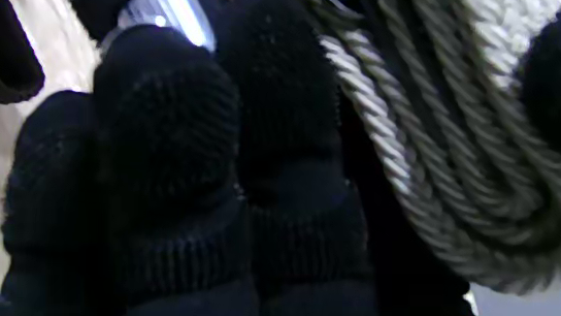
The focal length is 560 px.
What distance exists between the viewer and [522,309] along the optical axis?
37.9cm

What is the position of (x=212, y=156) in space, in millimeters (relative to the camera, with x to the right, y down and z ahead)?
(-9, 0, 76)

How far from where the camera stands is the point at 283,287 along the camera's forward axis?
0.090 m

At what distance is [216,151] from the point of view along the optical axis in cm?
7.5

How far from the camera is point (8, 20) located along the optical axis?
252 millimetres

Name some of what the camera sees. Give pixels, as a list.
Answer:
- beige woven fabric belt [434,86]

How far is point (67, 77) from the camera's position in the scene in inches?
13.06

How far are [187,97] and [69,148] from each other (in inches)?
1.14

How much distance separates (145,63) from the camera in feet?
0.236

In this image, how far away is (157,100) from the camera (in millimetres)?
71

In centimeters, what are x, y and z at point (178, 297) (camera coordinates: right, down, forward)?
(-1.4, 1.9, 8.0)

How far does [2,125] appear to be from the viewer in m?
0.286
